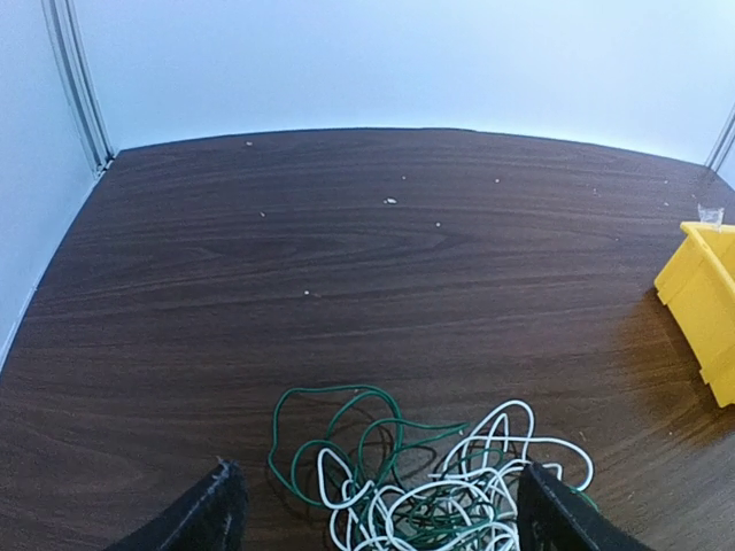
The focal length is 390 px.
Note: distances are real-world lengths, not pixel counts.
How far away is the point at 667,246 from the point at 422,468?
397mm

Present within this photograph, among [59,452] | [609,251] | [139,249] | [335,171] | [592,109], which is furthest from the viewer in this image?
[592,109]

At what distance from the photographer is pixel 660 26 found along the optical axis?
0.41 metres

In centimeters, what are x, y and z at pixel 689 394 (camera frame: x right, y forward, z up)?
(26.2, 24.4, -8.9)

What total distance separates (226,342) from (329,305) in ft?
0.26

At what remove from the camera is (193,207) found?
1.181ft

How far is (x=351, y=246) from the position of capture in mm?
333

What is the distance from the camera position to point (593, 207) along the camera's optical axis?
410 millimetres

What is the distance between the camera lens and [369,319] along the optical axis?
28.1cm

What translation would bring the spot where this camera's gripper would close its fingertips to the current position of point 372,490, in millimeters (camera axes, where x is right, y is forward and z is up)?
(-4, 99, -58)

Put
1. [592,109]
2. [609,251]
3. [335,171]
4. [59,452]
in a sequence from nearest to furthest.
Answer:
[59,452] → [609,251] → [335,171] → [592,109]

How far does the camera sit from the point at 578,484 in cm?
20.2

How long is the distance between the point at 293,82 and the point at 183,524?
51.6 cm

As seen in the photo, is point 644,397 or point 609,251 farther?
point 609,251

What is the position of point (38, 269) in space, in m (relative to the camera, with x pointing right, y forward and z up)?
(-0.362, 0.304, 0.020)

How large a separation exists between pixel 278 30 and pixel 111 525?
524 millimetres

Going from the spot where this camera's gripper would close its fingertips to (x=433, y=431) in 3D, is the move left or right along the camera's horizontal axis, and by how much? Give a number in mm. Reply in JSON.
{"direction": "right", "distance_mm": 34}

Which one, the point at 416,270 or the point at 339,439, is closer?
the point at 339,439

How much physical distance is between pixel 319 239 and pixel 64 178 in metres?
0.38

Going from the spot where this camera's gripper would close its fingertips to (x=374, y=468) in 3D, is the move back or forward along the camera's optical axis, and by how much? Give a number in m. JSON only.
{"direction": "forward", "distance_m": 0.115}

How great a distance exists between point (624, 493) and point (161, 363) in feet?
1.08

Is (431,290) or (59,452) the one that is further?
(431,290)

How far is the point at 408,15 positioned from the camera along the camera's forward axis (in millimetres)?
408

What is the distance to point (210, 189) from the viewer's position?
0.38m

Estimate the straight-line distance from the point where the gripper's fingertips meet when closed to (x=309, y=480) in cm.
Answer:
12.9

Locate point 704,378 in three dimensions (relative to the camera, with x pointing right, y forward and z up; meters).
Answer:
(0.284, 0.247, -0.079)

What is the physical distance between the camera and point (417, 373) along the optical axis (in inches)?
9.98
